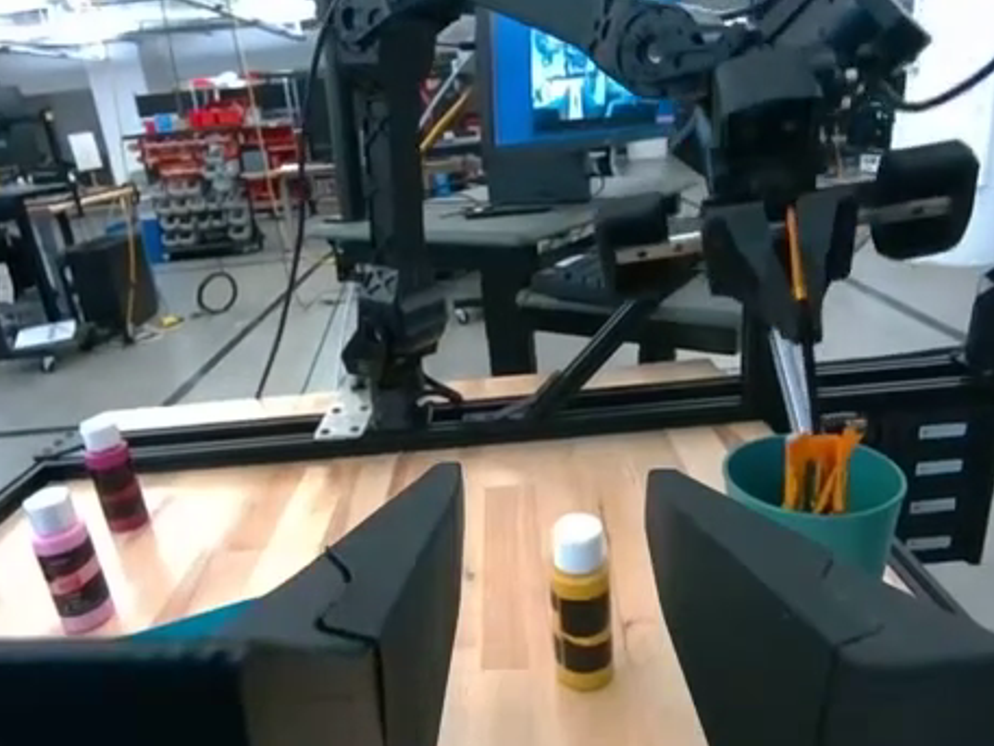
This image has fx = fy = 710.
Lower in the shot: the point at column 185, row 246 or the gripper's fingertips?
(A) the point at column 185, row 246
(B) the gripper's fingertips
(B) the gripper's fingertips
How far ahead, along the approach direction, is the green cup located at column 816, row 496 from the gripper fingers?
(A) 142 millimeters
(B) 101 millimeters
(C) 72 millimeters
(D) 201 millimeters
(D) 201 millimeters
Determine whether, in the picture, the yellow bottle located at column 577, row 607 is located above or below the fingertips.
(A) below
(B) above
(A) below
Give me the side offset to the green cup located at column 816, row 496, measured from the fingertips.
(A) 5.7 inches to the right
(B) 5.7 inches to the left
(A) 5.7 inches to the right
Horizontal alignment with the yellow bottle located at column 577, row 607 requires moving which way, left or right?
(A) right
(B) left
(A) right
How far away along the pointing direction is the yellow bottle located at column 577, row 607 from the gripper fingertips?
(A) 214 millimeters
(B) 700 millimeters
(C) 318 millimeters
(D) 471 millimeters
(A) 214 millimeters
